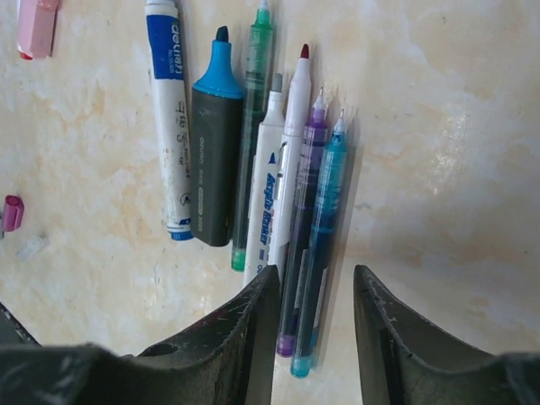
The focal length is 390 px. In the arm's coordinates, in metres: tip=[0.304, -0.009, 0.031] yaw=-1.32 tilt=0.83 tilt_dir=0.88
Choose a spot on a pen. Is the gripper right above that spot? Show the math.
Pen: at (336, 151)
Where the gripper would land: (343, 259)
Offset right in the image ~ 0.001 m
Offset up in the image ~ 0.046 m
Image right, in the arm's axes = (cos(yaw), sin(yaw)) = (cos(-1.32), sin(-1.32)) = (0.248, -0.969)
Image up, in the arm's axes = (-sin(yaw), cos(yaw)) = (0.969, 0.248)
Move = offset right * image right + offset up * image up = 0.001 * (0.248, -0.969) + 0.046 * (0.969, 0.248) = (0.045, 0.010) m
Goal = tip + move = (0.304, -0.009) + (0.045, 0.010) = (0.349, 0.001) m
Distance to move = sqrt(0.045**2 + 0.010**2) = 0.046 m
Lined up (within 0.02 m)? 0.046 >= 0.02, so no
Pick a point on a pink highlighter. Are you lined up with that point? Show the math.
Pink highlighter: at (36, 20)
Where the gripper would land: (343, 259)
Offset right in the image ~ -0.214 m
Offset up in the image ~ 0.118 m
Image right, in the arm's axes = (cos(yaw), sin(yaw)) = (cos(-1.32), sin(-1.32)) = (0.248, -0.969)
Image up, in the arm's axes = (-sin(yaw), cos(yaw)) = (0.969, 0.248)
Move = offset right * image right + offset up * image up = -0.214 * (0.248, -0.969) + 0.118 * (0.969, 0.248) = (0.061, 0.237) m
Goal = tip + move = (0.304, -0.009) + (0.061, 0.237) = (0.365, 0.228) m
Distance to move = sqrt(0.061**2 + 0.237**2) = 0.245 m
Lined up (within 0.02 m)? 0.245 >= 0.02, so no
